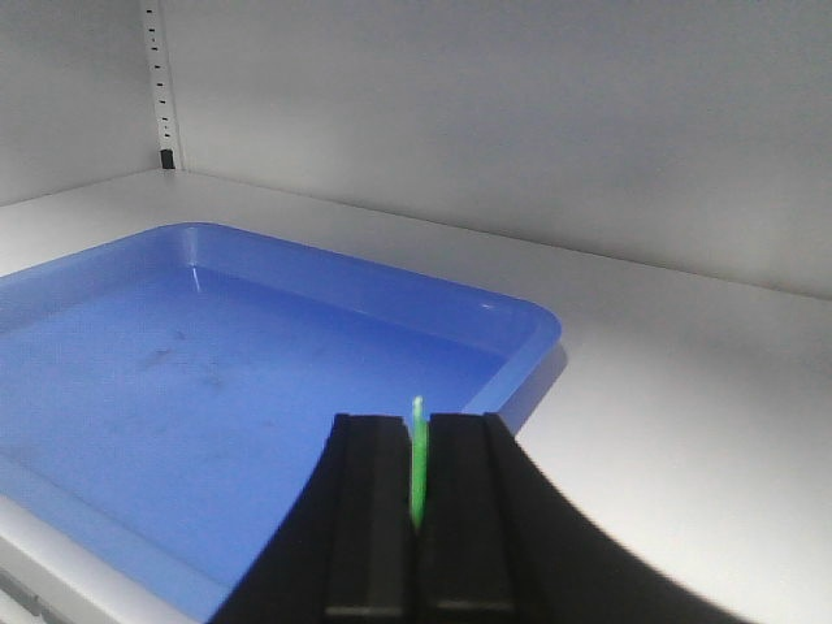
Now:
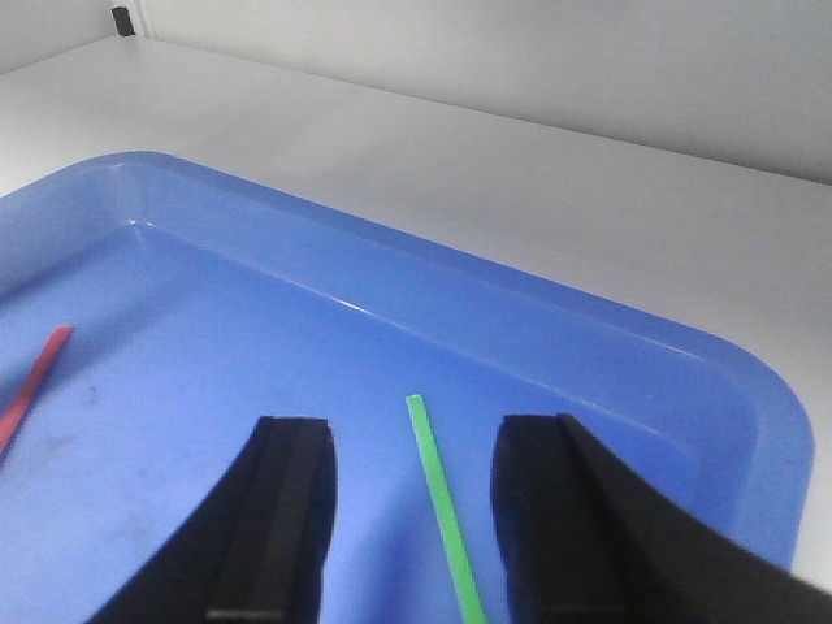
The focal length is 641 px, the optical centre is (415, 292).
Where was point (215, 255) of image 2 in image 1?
[246, 280]
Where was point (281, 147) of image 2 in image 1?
[284, 232]
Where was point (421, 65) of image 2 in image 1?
[380, 188]
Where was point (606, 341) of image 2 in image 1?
[470, 302]
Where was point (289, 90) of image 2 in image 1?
[289, 203]
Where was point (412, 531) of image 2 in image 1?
[362, 383]
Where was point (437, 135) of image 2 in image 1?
[389, 229]
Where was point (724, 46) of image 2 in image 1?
[558, 174]
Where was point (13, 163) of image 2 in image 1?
[100, 237]
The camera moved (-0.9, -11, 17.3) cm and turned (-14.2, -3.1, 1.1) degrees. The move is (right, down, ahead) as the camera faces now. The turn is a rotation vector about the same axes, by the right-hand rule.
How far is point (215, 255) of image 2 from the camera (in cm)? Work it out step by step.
Same point in image 1: (246, 280)
Lens distortion: small
Without the rotation = (246, 280) rotated by (14.2, 3.1, -1.1) degrees = (276, 121)
Parallax in y = 121 − 255 = -134 px
Pixels from centre = 121 − 292 = -171 px
Depth = (focal length × move down − pixels from centre × move ahead) / parallax = (641 × (-11) − (-171) × 17.3) / (-134) = (-7051 − (-2958.3)) / (-134) = -4092.7 / (-134) = 30.5 cm
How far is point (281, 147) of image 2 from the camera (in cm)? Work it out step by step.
Same point in image 1: (284, 232)
Lens distortion: small
Without the rotation = (284, 232) rotated by (14.2, 3.1, -1.1) degrees = (311, 68)
Parallax in y = 68 − 147 = -79 px
Pixels from centre = 68 − 292 = -224 px
Depth = (focal length × move down − pixels from centre × move ahead) / parallax = (641 × (-11) − (-224) × 17.3) / (-79) = (-7051 − (-3875.2)) / (-79) = -3175.8 / (-79) = 40.2 cm
